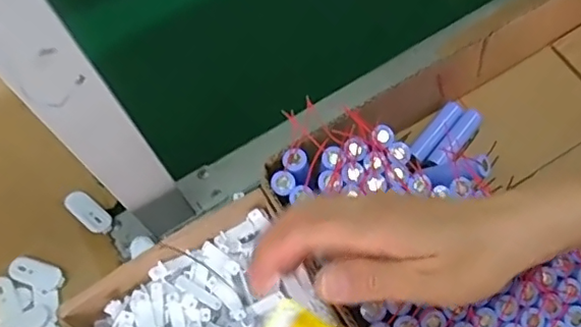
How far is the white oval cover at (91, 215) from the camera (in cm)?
48.8
